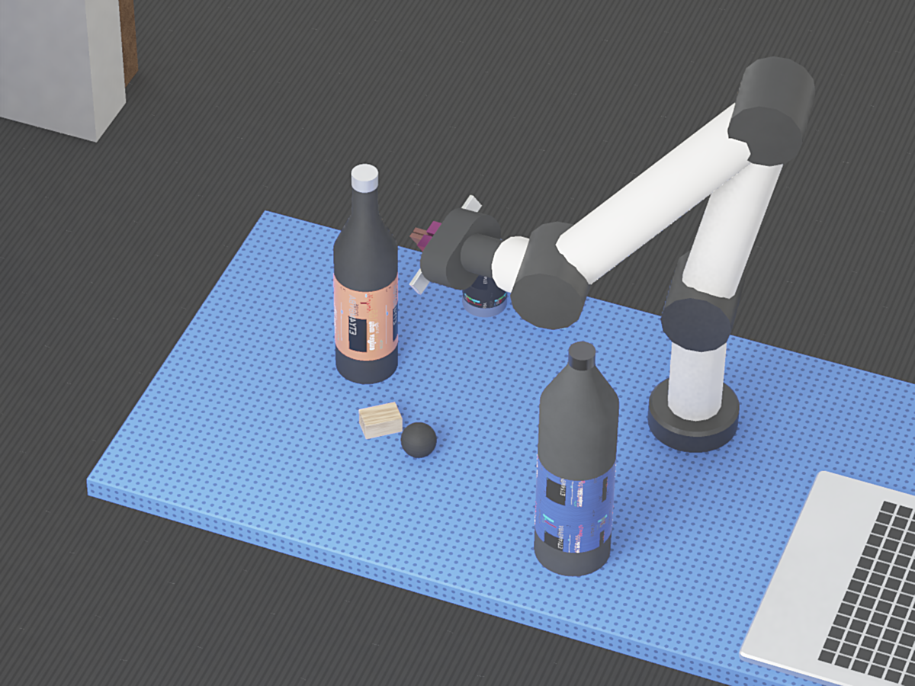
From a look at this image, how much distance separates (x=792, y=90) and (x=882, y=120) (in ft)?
7.387

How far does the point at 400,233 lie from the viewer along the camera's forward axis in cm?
553.6

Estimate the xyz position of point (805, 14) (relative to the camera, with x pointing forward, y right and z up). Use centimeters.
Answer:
(598.7, 63.1, 59.5)

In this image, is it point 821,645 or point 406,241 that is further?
point 406,241

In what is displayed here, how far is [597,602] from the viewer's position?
3.713m

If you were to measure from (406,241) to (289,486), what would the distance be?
171.9cm

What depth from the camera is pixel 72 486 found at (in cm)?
509.6

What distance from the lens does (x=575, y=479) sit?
363.4 cm

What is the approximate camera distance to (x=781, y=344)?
5.347 meters

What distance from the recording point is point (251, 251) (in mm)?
4139

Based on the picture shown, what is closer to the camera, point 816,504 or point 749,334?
point 816,504

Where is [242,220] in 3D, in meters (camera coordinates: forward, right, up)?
(5.556, -0.361, 0.206)

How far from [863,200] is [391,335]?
1.861 metres

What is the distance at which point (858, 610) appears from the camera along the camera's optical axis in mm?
3690

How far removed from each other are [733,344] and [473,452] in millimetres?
370

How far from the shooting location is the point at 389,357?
3.952 m

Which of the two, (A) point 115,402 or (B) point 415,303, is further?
(A) point 115,402
